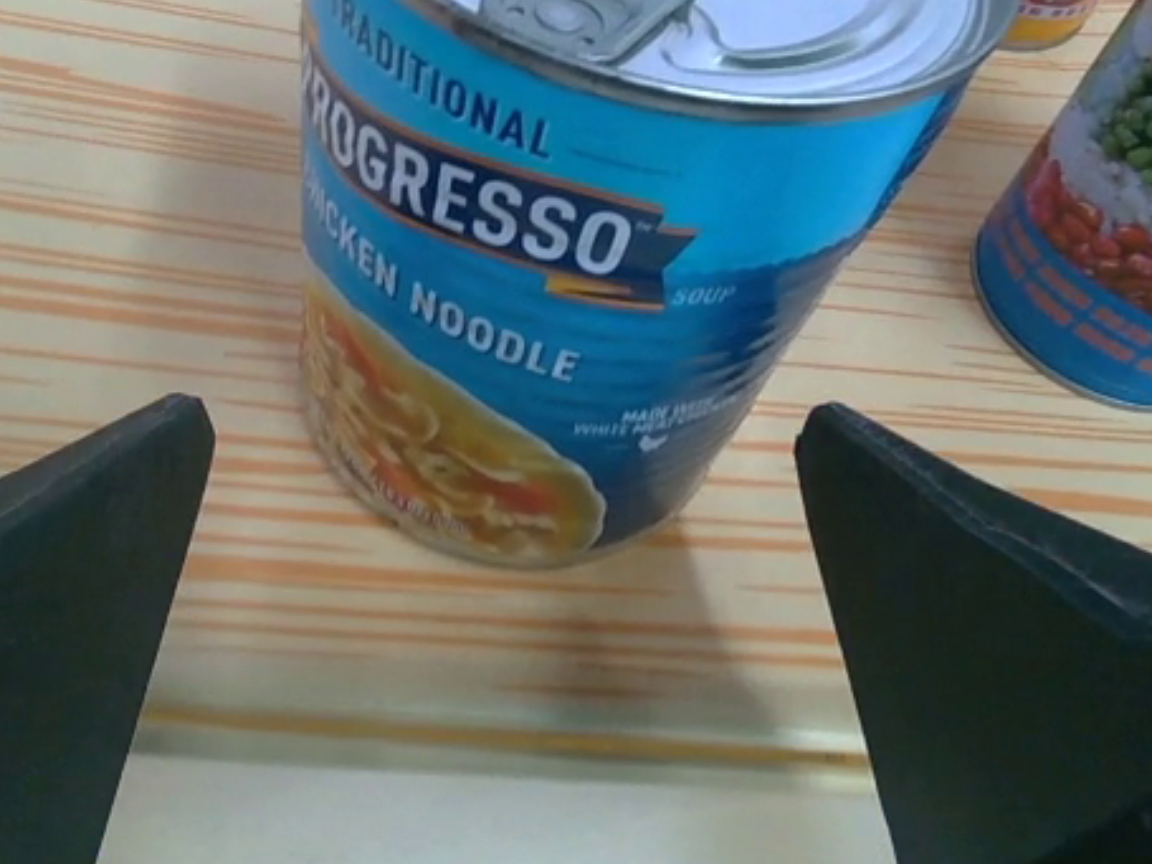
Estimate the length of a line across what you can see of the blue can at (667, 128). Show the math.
Actual size ≈ 7.5 cm
Edges: (305, 132), (940, 126)
Size in pixels = sqrt((940 - 305)^2 + (132 - 126)^2) = 635 px
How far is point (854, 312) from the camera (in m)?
0.219
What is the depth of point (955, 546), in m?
0.095
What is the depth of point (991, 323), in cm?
22.4
